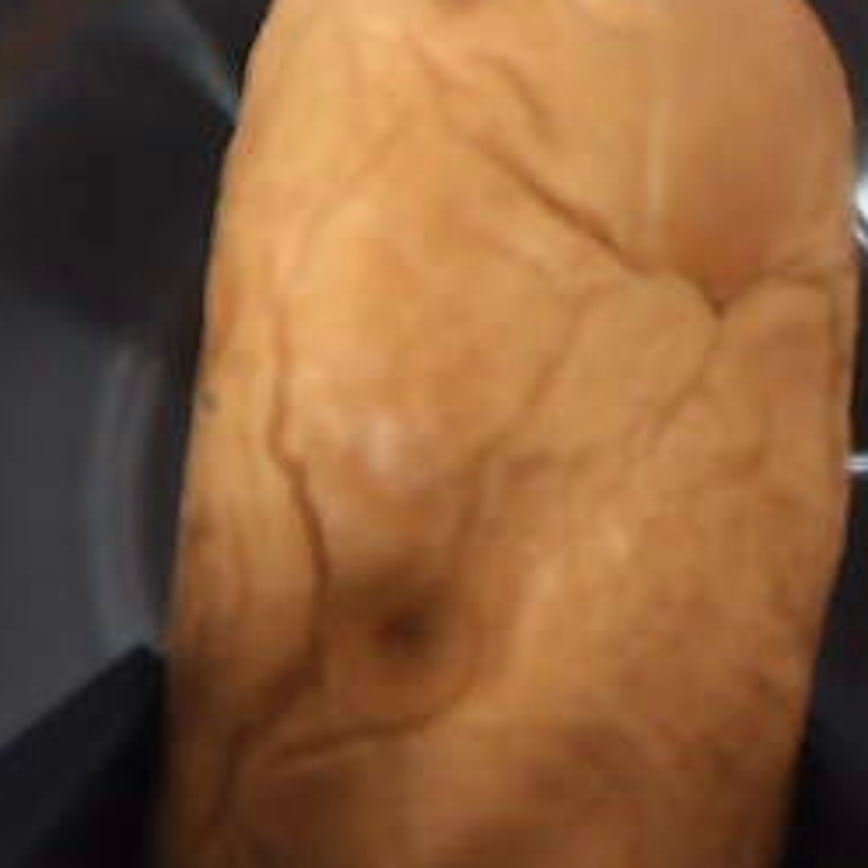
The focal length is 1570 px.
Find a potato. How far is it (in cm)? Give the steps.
Position in the image: (512, 467)
Opposite edges: (190, 446), (844, 519)
Size in pixels = √((844 - 190)² + (519 - 446)²) = 658 px
True size ≈ 4.4 cm
Depth = focal length · true size / size in pixels = 1570 · 4.4 / 658 = 10.5 cm
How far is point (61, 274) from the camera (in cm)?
17.2
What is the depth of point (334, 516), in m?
0.097
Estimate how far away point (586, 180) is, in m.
0.100
